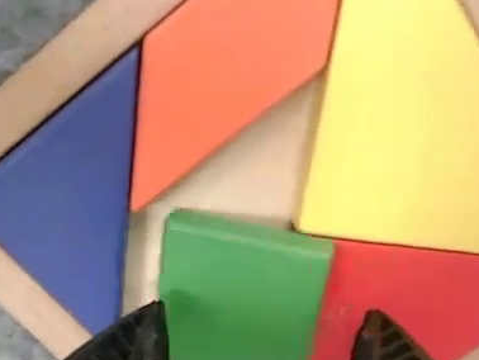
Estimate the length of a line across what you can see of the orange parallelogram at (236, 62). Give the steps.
Physical size ≈ 2.5 cm
Endpoints: (185, 1), (272, 105)
Size in the image = √((272 - 185)² + (105 - 1)²) = 136 px
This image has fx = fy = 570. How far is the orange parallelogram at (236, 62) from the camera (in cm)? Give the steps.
Distance from the camera = focal length · physical size / size in the image = 570 · 2.5 / 136 = 10.5 cm
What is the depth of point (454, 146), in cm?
11.9
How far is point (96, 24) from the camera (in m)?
0.107
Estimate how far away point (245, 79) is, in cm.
11.1
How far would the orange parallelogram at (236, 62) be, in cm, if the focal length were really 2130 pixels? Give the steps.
Distance from the camera = focal length · physical size / size in the image = 2130 · 2.5 / 136 = 39.2 cm
